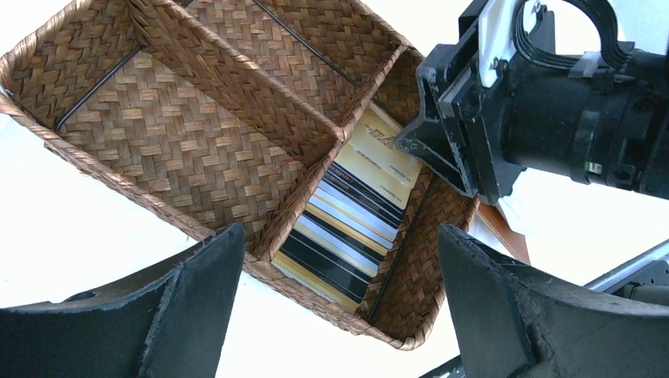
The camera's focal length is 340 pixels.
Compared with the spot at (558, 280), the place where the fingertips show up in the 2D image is higher.
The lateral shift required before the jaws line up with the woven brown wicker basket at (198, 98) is 11 centimetres left.
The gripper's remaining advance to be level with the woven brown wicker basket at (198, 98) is 14 centimetres.
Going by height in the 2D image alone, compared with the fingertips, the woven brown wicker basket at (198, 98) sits higher.
